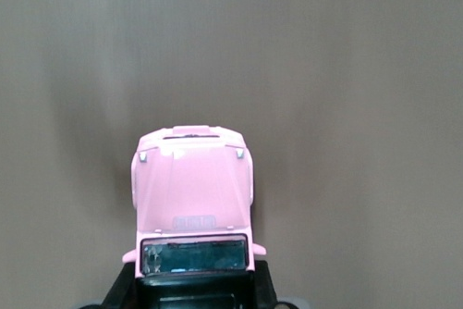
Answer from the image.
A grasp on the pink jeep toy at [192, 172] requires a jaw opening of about 2 inches.
